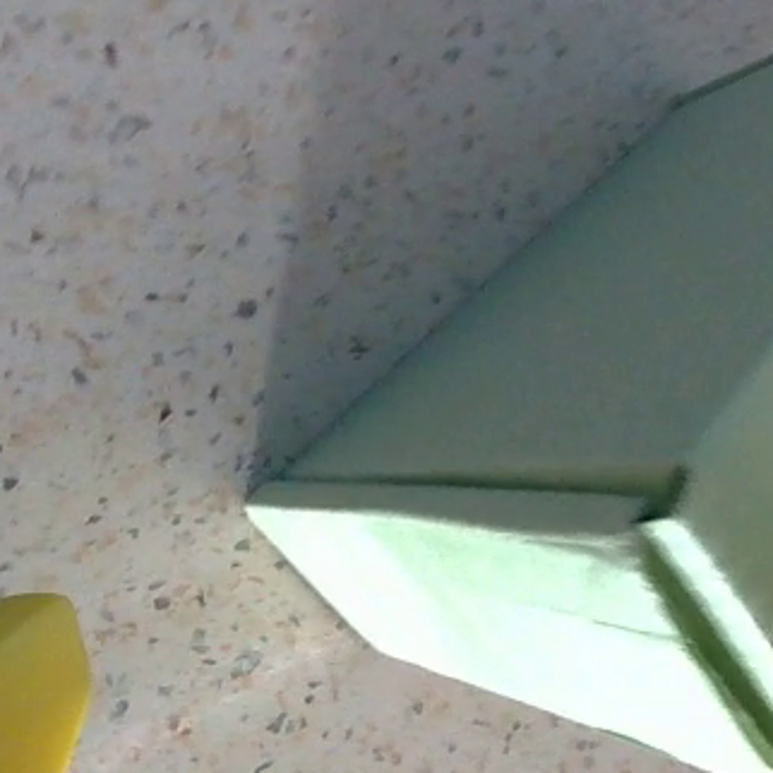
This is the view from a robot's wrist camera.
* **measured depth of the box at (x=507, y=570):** 4.4 inches
